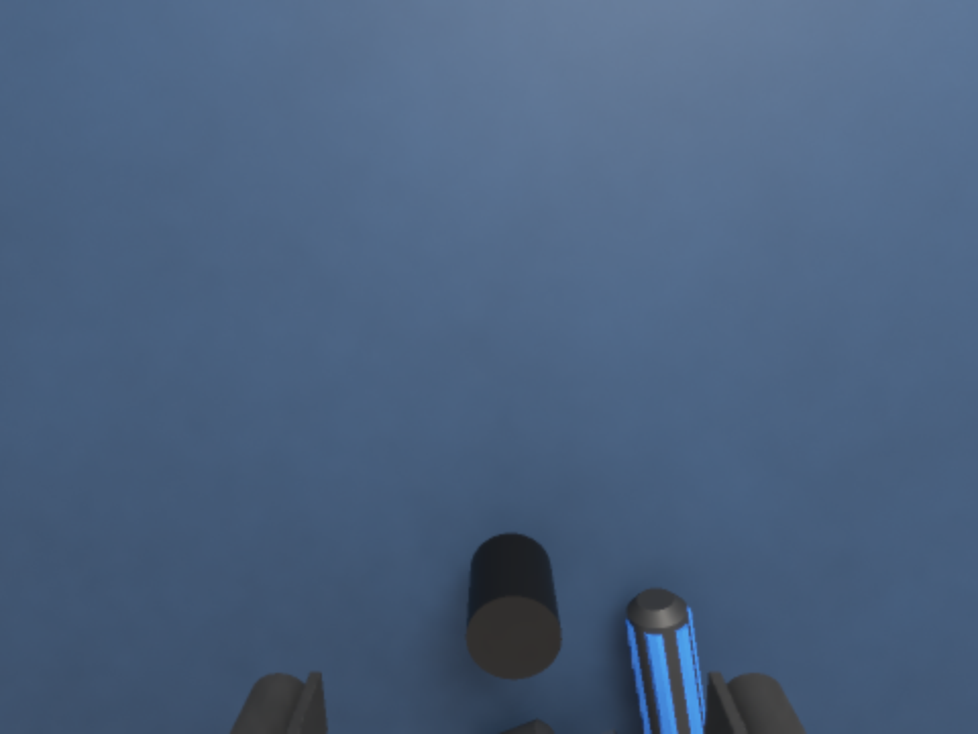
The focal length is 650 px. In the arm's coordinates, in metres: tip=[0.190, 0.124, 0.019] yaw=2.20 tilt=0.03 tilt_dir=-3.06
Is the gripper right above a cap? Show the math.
Cap: at (512, 608)
Spot straight below the gripper: (510, 625)
Gap right in the image ≈ 0.001 m
Gap up in the image ≈ 0.004 m
Image right, in the arm's axes = (cos(yaw), sin(yaw)) = (cos(2.20), sin(2.20)) = (-0.589, 0.808)
Image up, in the arm's axes = (-sin(yaw), cos(yaw)) = (-0.808, -0.589)
Move = gap right * image right + gap up * image up = 0.001 * (-0.589, 0.808) + 0.004 * (-0.808, -0.589) = (-0.004, -0.002) m
New position = tip + move = (0.190, 0.124) + (-0.004, -0.002) = (0.186, 0.122) m
Distance to move = sqrt((-0.004)^2 + (-0.002)^2) = 0.004 m
Lined up (within 0.02 m)? 0.004 < 0.02, so yes
